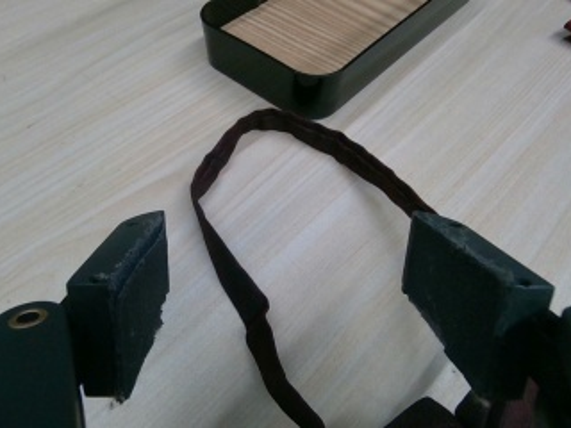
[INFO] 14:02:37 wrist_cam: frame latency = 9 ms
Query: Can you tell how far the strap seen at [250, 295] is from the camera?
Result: 16.0 centimetres
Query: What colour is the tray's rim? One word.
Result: Green
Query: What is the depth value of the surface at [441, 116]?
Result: 22.5 centimetres
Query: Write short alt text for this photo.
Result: Two gripper jaws reach over a dark strap lying on a pale tabletop near a tray.
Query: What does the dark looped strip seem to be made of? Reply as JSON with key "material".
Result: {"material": "fabric"}
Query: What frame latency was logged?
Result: 9 ms
